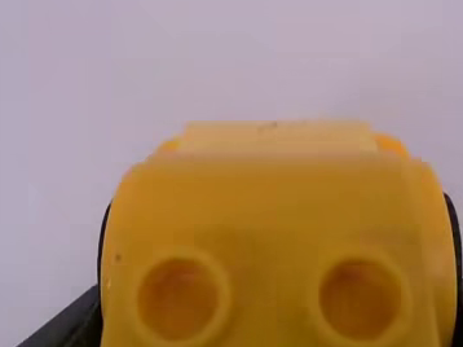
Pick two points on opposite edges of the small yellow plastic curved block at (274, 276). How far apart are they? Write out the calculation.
Actual span ≈ 5.0 cm
Endpoints: (101, 276), (454, 276)
Apparent span = 454 - 101 = 353 px
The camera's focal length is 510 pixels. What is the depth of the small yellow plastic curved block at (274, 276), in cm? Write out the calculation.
Depth = focal length * actual span / apparent span = 510 * 5.0 / 353 = 7.2 cm
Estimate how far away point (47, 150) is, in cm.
16.6
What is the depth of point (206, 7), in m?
0.190
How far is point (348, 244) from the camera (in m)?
0.066
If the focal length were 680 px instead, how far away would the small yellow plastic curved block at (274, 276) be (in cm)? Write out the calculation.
Depth = focal length * actual span / apparent span = 680 * 5.0 / 353 = 9.6 cm
